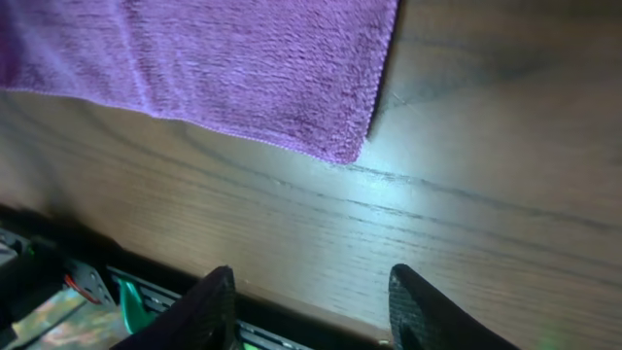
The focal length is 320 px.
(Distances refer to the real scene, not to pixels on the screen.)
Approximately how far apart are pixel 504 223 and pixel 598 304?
0.058 m

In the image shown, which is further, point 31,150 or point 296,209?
point 31,150

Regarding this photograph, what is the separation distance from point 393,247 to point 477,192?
0.057 metres

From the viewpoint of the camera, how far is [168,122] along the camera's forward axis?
0.207 metres

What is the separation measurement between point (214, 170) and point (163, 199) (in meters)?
0.073

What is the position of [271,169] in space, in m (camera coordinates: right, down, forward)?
(-0.022, -0.002, 0.188)

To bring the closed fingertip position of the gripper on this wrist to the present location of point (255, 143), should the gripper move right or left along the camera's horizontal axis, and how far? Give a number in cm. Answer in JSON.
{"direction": "left", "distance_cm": 3.1}

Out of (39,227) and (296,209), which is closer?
(296,209)

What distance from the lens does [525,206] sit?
0.137m

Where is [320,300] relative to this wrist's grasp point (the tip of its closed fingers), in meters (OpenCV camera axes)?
(0.009, 0.059, 0.138)

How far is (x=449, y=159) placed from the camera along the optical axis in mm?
141

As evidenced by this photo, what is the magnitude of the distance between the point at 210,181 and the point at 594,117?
20.1 centimetres

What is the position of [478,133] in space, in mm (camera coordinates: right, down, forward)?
(71, -17, 130)

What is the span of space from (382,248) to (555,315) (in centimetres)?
9.0

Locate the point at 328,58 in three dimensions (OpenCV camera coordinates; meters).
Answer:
(0.009, -0.051, 0.141)

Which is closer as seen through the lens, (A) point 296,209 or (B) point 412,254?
(B) point 412,254

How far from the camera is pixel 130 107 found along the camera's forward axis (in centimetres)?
21.0

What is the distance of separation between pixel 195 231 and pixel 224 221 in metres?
0.040

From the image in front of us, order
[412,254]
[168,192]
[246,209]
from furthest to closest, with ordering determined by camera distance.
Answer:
1. [168,192]
2. [246,209]
3. [412,254]

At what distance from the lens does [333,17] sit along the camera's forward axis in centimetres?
13.1

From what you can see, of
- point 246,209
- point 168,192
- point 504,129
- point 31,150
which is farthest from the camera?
point 31,150

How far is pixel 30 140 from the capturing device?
300 millimetres

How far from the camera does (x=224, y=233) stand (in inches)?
9.49

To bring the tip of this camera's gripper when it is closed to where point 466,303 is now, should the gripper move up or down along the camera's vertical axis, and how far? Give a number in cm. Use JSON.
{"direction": "down", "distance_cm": 3.9}

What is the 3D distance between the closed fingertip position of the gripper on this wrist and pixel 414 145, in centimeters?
8.4

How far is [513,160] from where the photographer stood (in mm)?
129

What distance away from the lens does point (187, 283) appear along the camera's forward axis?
0.985ft
